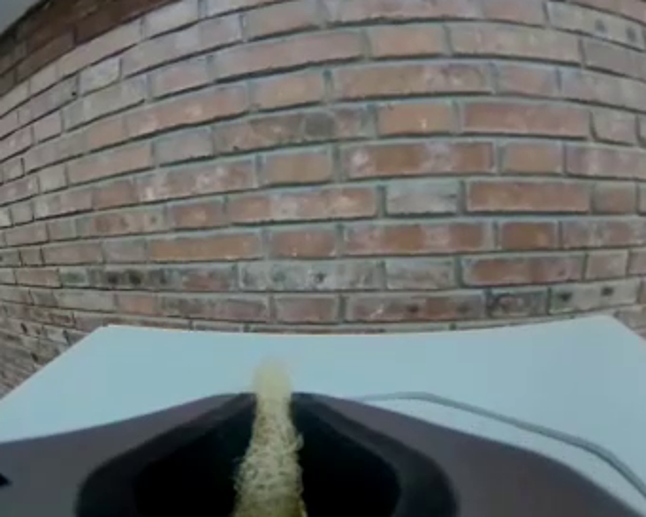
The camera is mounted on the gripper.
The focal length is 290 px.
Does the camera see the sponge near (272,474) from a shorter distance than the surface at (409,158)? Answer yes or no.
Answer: yes
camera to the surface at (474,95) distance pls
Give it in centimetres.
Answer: 37.1 cm
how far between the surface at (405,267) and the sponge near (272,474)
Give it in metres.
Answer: 0.397 m
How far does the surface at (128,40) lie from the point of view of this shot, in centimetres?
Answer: 36.1 cm
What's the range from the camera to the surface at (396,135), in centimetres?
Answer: 39.6 cm
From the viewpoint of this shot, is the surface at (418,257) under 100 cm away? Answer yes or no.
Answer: yes
